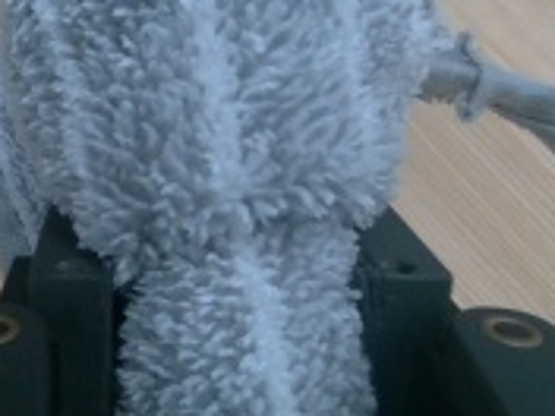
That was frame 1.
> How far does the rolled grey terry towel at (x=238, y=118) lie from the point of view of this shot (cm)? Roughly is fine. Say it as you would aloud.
eight centimetres
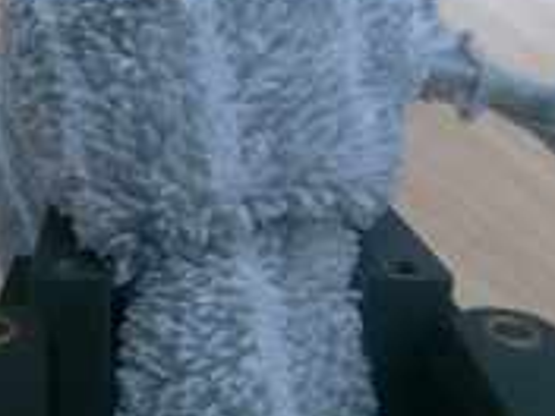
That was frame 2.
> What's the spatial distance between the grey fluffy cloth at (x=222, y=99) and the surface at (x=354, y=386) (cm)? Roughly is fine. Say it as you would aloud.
four centimetres
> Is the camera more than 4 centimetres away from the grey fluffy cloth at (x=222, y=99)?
yes
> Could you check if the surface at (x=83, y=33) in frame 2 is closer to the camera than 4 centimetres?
no
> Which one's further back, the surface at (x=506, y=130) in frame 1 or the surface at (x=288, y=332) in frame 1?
the surface at (x=506, y=130) in frame 1
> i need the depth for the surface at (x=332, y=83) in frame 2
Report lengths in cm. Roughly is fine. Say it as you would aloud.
eight centimetres
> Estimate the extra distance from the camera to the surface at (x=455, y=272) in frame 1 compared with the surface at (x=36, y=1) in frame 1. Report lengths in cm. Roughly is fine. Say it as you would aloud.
sixteen centimetres
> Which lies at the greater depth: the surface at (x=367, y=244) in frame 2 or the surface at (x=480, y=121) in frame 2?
the surface at (x=480, y=121) in frame 2
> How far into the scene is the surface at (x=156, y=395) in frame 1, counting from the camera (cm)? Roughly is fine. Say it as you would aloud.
seven centimetres
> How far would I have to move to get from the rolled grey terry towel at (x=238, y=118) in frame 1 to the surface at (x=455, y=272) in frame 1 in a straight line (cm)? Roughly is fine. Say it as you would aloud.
eighteen centimetres
